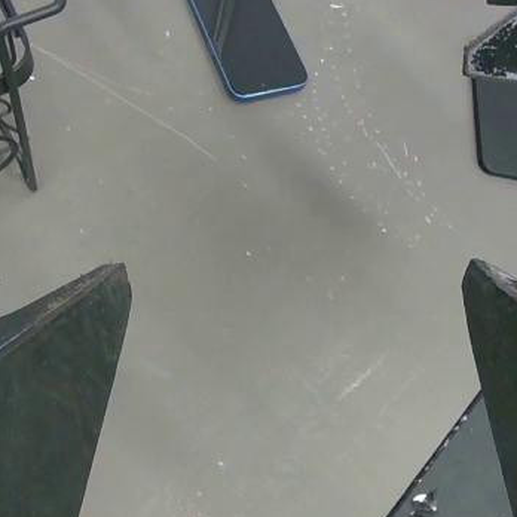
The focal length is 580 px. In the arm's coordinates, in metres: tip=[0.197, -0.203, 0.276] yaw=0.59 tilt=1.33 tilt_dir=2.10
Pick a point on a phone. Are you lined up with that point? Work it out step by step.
Phone: at (250, 45)
Where the gripper would land if lowered straight down: (201, 402)
Offset right in the picture: about 0.020 m
Offset up in the picture: about 0.285 m
Picture right, in the arm's axes = (cos(yaw), sin(yaw)) = (cos(0.59), sin(0.59)) = (0.831, 0.556)
Picture up, in the arm's axes = (-sin(yaw), cos(yaw)) = (-0.556, 0.831)
Move = offset right * picture right + offset up * picture up = 0.020 * (0.831, 0.556) + 0.285 * (-0.556, 0.831) = (-0.142, 0.248) m
New position = tip + move = (0.197, -0.203) + (-0.142, 0.248) = (0.055, 0.045) m
Length of the move = sqrt((-0.142)^2 + 0.248^2) = 0.286 m
Lined up (within 0.02 m)? 0.286 >= 0.02, so no
